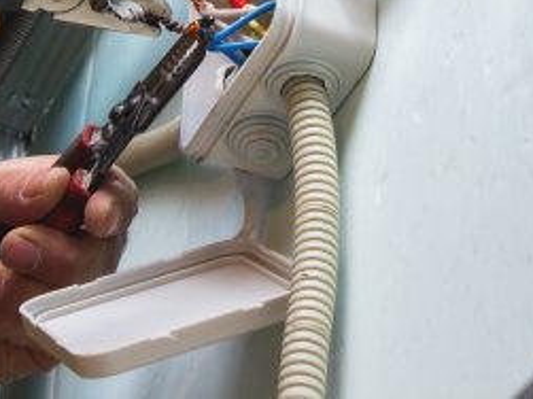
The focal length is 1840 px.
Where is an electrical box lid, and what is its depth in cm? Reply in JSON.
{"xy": [162, 308], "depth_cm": 58.9}
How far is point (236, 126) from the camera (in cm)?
61.4
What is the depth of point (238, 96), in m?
0.603
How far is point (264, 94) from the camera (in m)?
0.602
